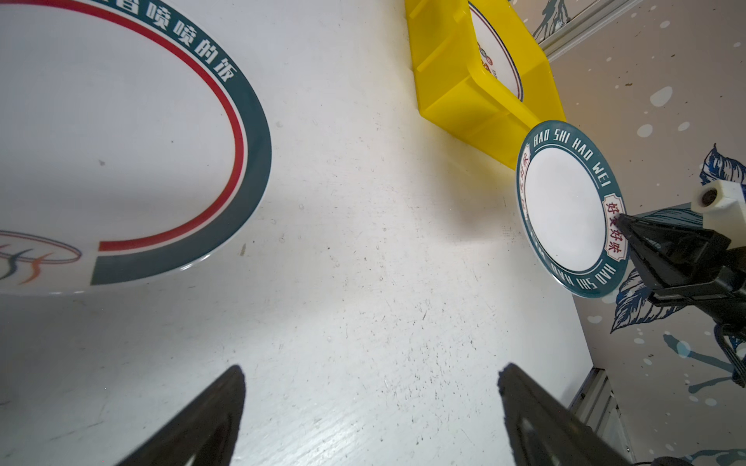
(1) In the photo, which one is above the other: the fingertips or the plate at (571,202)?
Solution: the plate at (571,202)
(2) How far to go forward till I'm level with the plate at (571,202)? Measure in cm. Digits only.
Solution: 22.0
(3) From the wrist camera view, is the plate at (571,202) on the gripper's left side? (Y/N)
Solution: N
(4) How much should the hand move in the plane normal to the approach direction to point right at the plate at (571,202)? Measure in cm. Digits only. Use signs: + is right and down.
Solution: 23.6, 2.5
